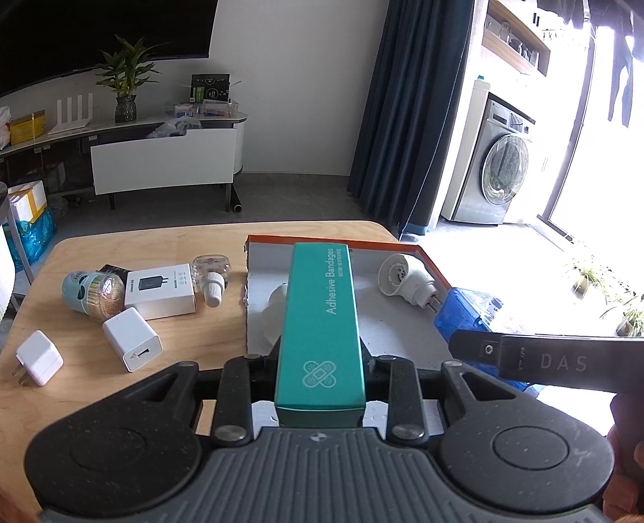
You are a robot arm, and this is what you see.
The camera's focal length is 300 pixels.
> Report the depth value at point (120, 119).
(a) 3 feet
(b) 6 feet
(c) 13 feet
a
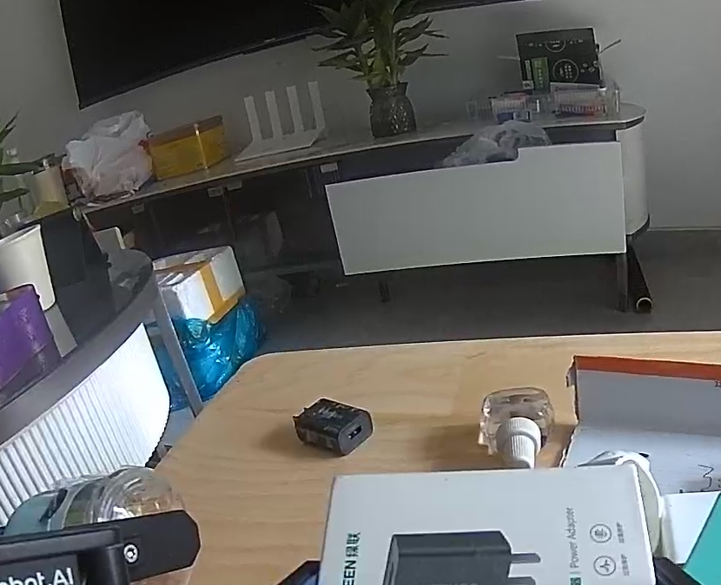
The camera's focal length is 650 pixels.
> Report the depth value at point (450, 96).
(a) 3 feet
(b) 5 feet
b
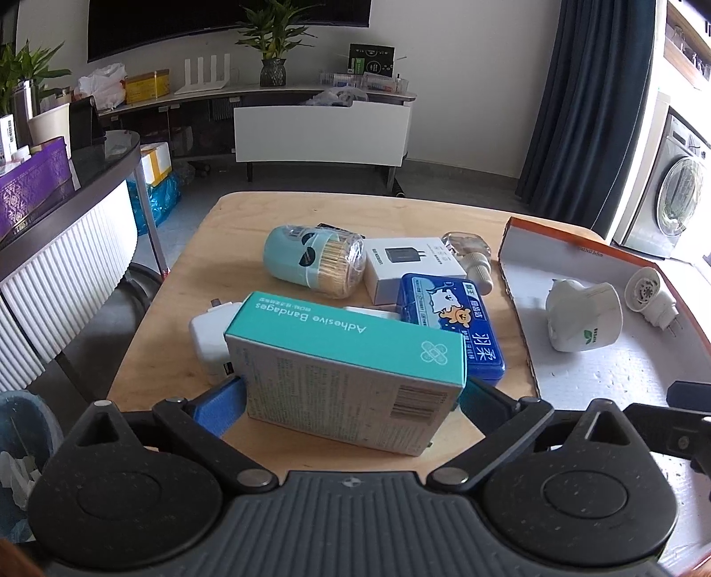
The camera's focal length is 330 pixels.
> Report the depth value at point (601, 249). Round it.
1 foot.
